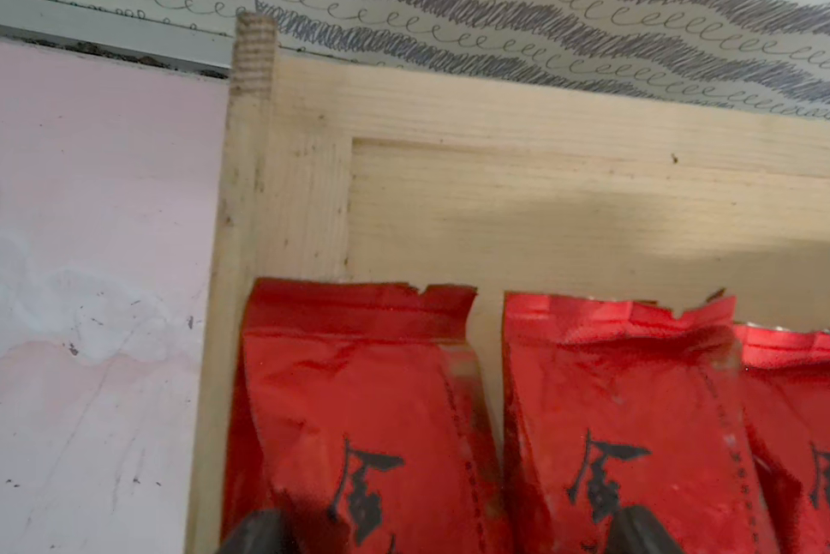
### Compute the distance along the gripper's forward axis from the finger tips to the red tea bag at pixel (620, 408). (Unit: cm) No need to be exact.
approx. 2 centimeters

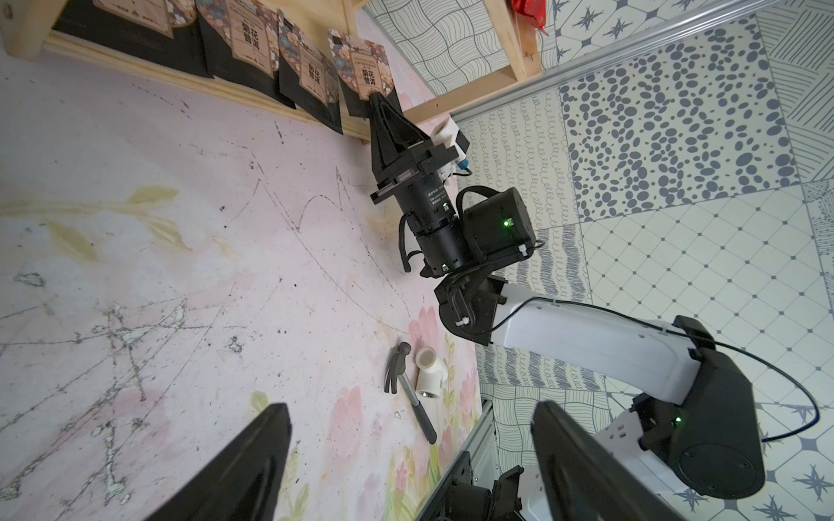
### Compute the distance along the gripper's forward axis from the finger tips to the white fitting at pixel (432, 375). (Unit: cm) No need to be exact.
approx. 25 centimeters

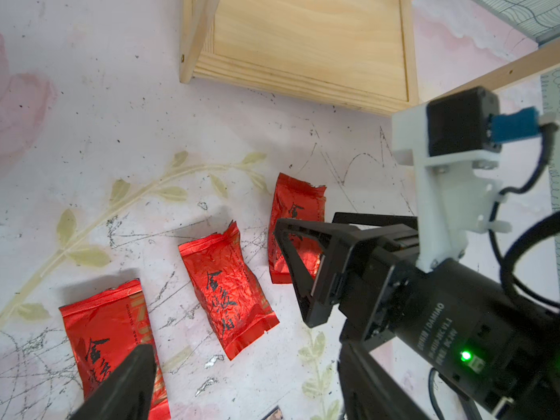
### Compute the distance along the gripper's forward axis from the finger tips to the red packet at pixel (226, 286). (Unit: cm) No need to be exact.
approx. 11 centimeters

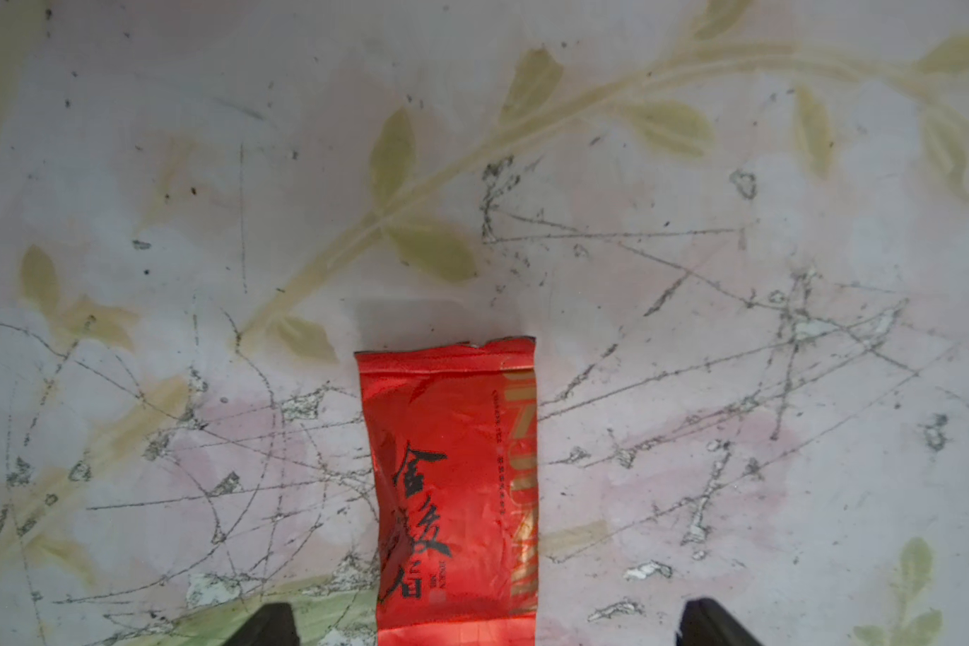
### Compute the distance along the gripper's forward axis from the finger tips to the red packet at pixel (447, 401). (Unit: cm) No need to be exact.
approx. 6 centimeters

